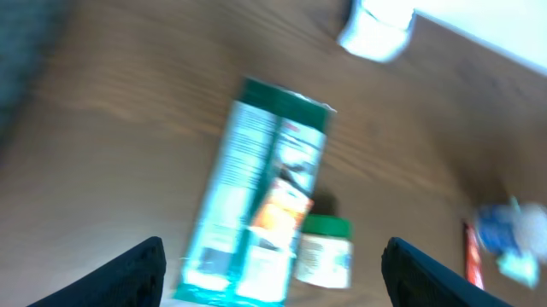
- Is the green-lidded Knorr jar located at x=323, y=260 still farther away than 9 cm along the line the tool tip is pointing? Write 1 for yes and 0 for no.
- 1
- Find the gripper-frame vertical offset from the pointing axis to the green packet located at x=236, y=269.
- It's 20.8 cm down in the gripper's frame.
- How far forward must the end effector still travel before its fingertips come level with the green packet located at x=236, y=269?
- About 17.4 cm along the axis.
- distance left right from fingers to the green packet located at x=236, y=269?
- 4.9 cm left or so.
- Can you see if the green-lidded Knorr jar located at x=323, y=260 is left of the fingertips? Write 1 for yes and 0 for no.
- 0
